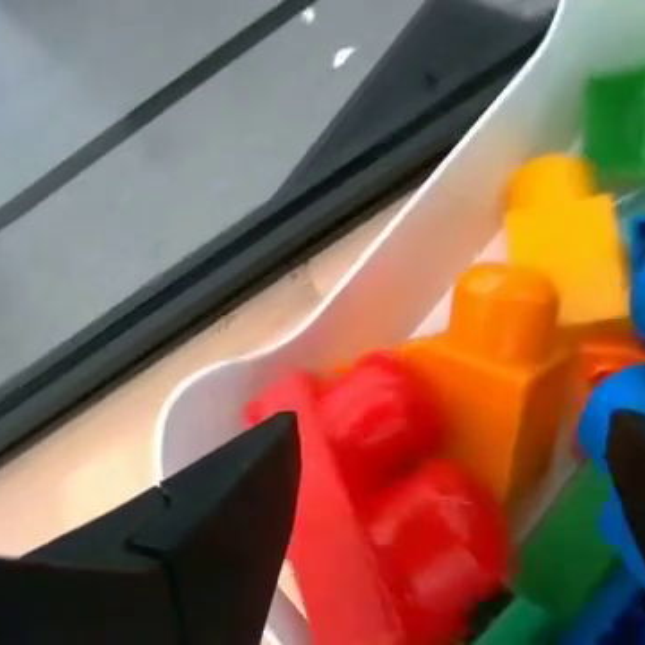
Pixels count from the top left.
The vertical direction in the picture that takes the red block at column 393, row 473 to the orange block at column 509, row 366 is up.
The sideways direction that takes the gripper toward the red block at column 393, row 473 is left.
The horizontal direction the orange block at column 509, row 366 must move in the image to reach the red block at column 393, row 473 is left.
